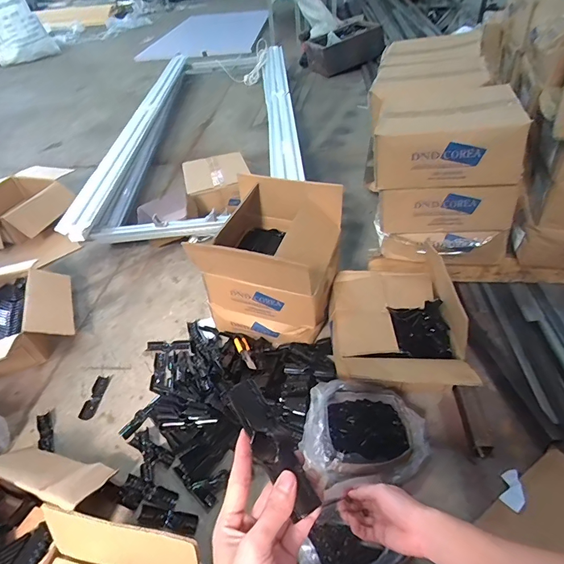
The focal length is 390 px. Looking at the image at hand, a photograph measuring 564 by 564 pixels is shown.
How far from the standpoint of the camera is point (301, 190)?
1050 millimetres

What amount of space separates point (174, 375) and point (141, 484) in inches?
10.87

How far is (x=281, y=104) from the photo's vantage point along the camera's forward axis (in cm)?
199.4

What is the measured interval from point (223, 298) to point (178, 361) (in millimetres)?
229

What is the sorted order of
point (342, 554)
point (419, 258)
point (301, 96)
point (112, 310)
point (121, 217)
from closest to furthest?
1. point (342, 554)
2. point (419, 258)
3. point (112, 310)
4. point (121, 217)
5. point (301, 96)

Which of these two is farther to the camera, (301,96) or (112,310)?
(301,96)

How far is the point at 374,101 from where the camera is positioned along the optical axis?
1.105 m

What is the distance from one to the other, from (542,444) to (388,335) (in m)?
0.393

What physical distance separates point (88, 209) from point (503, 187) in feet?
4.329

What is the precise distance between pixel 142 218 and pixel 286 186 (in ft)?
2.238

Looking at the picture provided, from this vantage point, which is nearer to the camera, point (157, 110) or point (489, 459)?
point (489, 459)

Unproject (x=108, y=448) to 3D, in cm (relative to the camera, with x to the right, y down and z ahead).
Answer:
(-41.9, 40.4, 94.2)

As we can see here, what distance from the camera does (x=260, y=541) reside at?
0.306 meters

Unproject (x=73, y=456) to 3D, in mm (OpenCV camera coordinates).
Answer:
(-503, 421, 938)

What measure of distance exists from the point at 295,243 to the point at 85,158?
163.2 cm

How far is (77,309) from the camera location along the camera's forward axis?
1314 mm

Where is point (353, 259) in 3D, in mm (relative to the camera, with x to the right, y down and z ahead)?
(257, -80, 1392)

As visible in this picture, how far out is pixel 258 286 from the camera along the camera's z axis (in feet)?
3.124

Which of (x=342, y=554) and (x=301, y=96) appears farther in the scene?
(x=301, y=96)

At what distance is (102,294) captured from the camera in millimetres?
1343

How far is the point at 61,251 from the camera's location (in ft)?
5.086

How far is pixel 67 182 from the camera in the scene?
1923 millimetres

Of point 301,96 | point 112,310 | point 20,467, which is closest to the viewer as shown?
point 20,467
